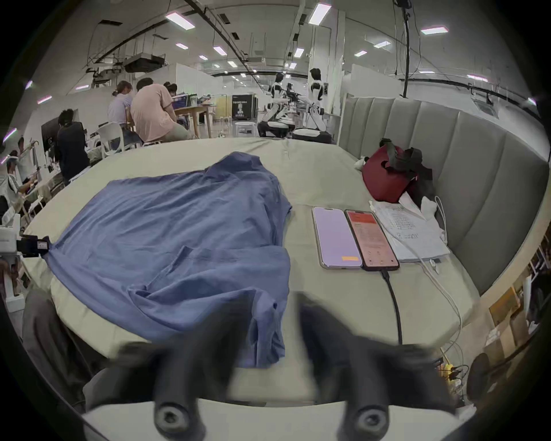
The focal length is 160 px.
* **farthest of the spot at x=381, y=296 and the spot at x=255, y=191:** The spot at x=255, y=191
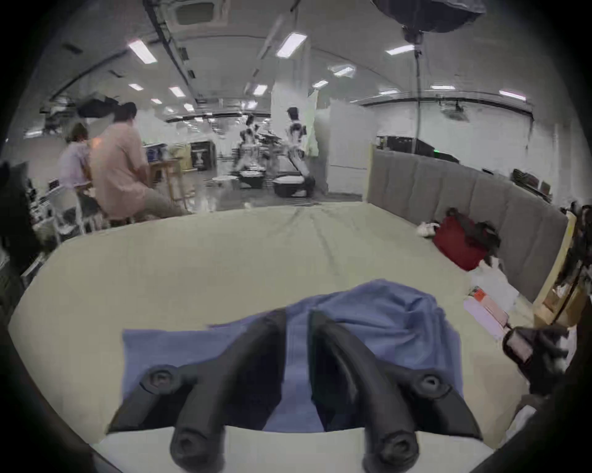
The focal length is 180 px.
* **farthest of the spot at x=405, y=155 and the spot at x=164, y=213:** The spot at x=164, y=213
